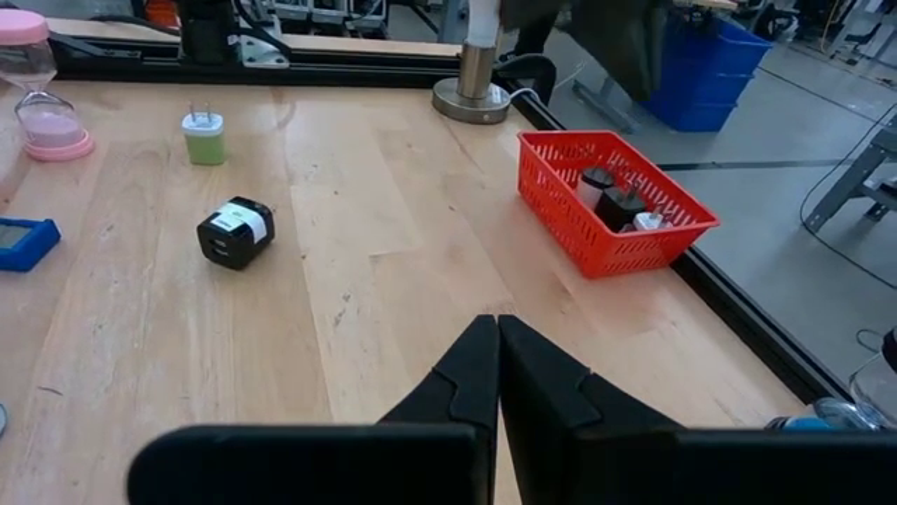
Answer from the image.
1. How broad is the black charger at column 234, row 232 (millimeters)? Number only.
51
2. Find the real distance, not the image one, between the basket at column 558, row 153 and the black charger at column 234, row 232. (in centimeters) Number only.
29.6
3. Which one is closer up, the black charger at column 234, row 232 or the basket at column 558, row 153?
black charger
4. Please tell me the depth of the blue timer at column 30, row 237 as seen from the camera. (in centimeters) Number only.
27.7
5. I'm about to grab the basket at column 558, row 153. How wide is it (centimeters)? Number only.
15.6
